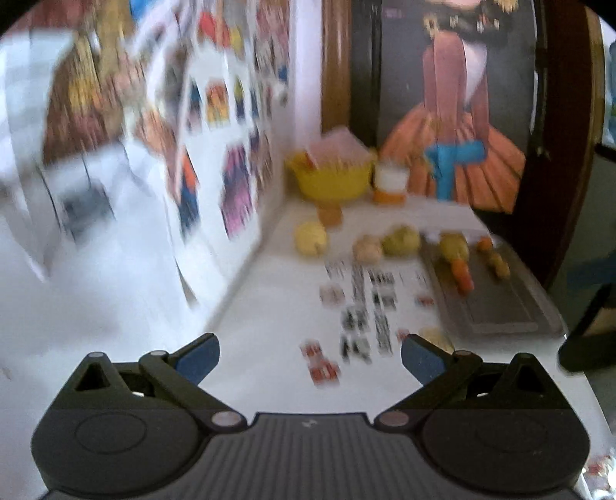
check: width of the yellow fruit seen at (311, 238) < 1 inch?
No
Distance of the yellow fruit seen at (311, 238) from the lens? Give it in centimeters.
It's about 42.4 centimeters away.
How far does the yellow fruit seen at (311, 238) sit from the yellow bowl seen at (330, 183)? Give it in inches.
About 8.3 inches apart.
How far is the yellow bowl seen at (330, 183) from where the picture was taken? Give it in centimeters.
Roughly 58.1 centimeters.
